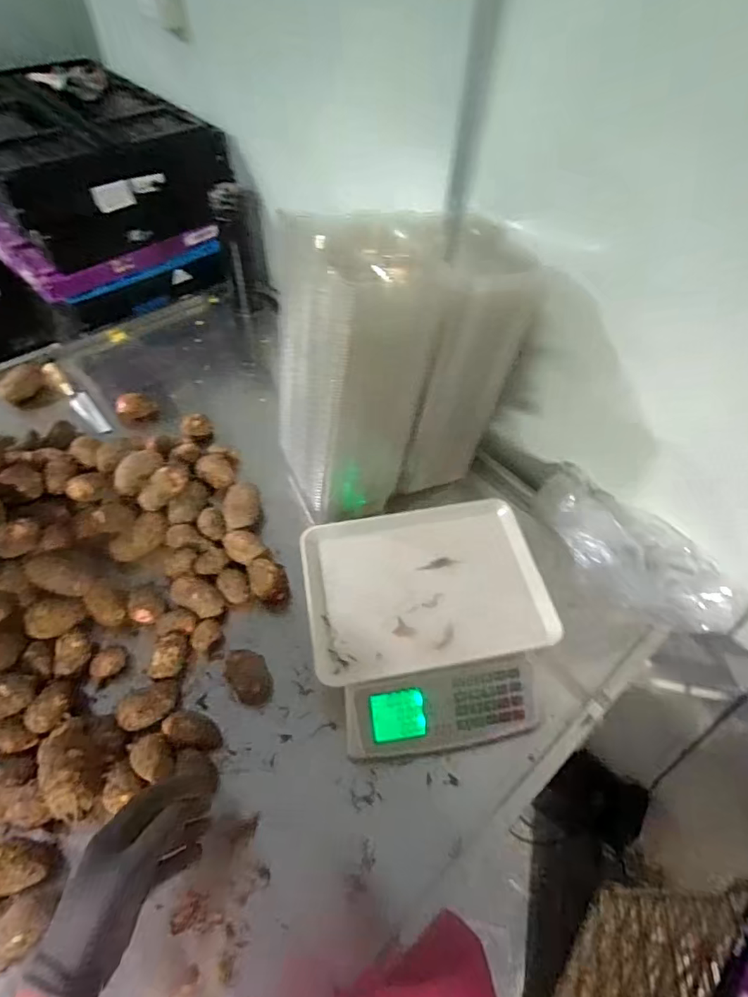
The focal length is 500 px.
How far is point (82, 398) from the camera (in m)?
0.901
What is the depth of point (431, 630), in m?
0.577
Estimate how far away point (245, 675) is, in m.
0.586
